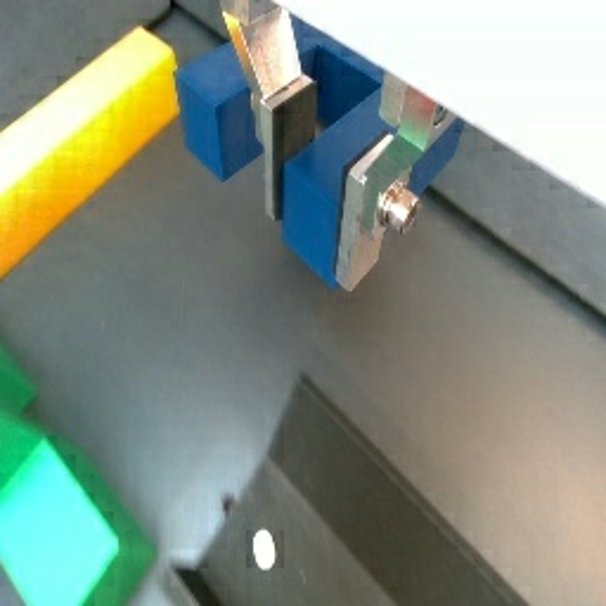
range to the surface at [289, 474] ... 18.6 centimetres
depth separation the surface at [245, 484] to the surface at [469, 223] ... 6.3 centimetres
the surface at [245, 484]–the surface at [285, 261] distance ... 10.7 centimetres
distance from camera to the surface at [597, 377] ... 21.5 centimetres
Euclidean distance the surface at [597, 377] to the surface at [110, 318] ... 29.3 centimetres
